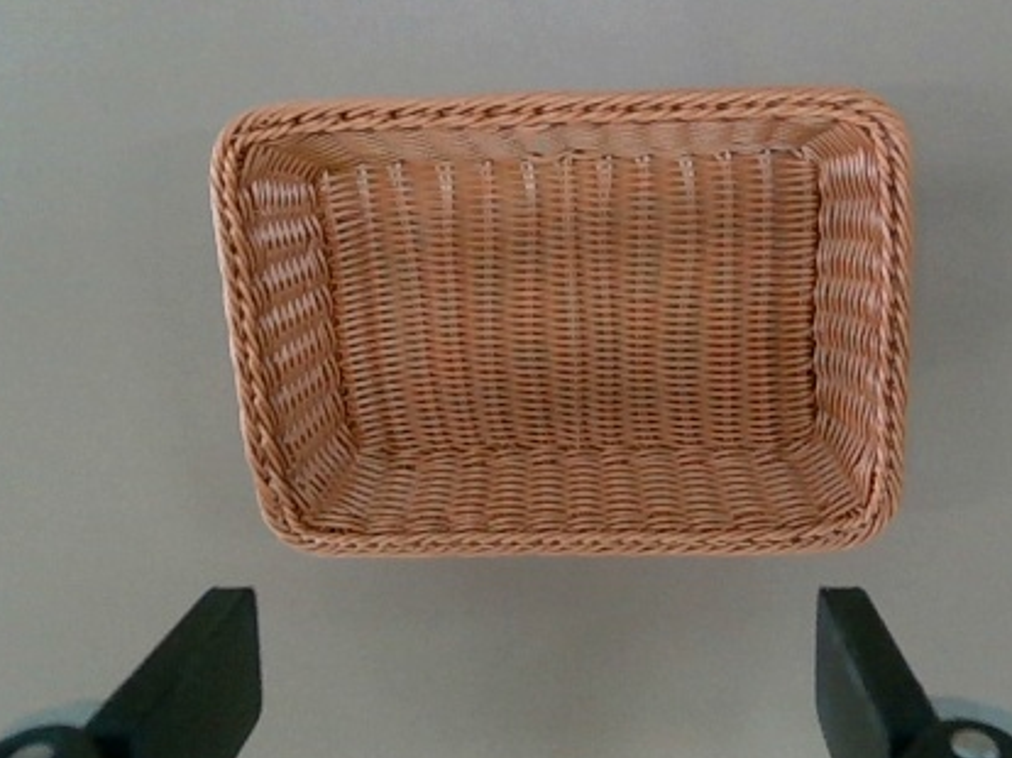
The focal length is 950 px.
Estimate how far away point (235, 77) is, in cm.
50.9
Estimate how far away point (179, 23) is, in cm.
50.4
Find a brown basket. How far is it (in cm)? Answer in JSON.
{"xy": [534, 323], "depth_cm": 53.4}
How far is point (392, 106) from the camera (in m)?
0.455
